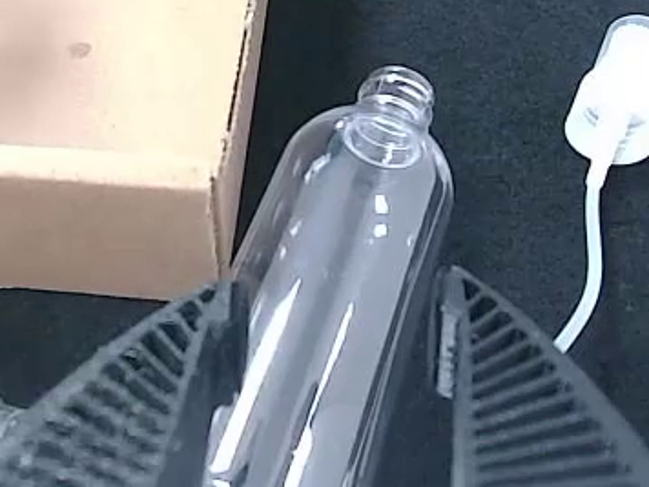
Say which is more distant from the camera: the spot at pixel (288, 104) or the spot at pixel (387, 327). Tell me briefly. the spot at pixel (288, 104)
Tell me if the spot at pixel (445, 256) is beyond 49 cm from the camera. No.
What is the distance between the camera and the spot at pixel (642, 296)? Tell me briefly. About 20.7 cm.
